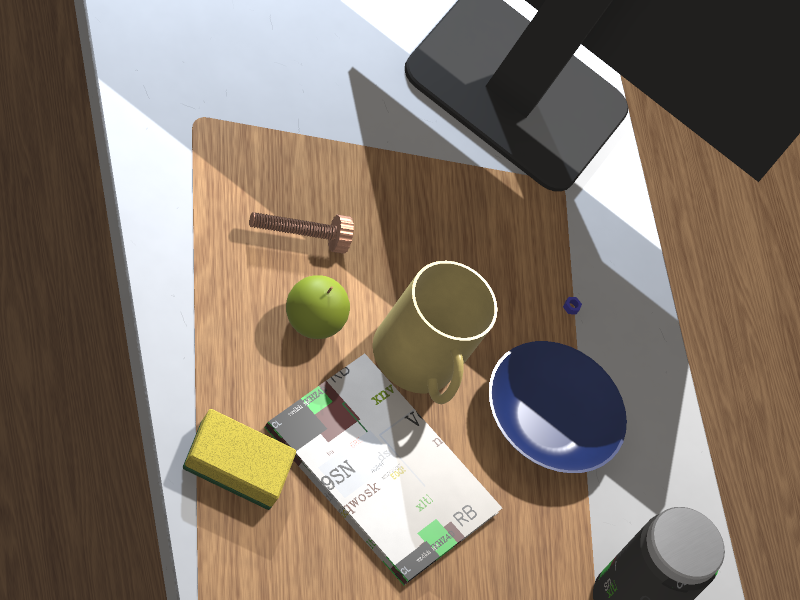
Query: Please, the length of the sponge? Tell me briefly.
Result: End to end, the sponge spans about 0.3 ft.
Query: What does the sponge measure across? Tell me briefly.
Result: The estimated width of the sponge is 0.2 ft.
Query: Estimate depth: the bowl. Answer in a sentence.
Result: The bowl has a depth from the camera of 12.1 ft.
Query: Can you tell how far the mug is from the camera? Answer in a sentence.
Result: The image puts the mug at a depth of 11.6 ft.
